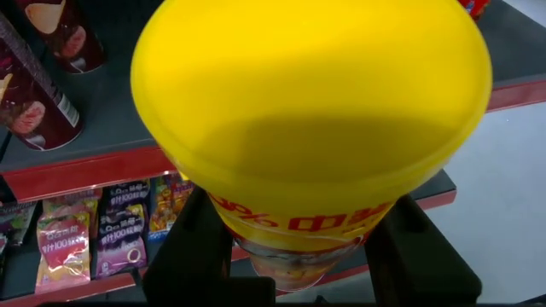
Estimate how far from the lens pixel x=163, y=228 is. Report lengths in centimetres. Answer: roughly 67 centimetres
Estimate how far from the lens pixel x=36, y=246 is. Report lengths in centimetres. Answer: roughly 68 centimetres
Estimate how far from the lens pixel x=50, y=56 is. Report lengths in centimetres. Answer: roughly 44 centimetres
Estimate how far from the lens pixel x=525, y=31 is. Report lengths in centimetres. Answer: roughly 51 centimetres
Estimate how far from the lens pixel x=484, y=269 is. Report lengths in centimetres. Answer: roughly 118 centimetres
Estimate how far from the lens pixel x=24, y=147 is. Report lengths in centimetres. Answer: roughly 33 centimetres
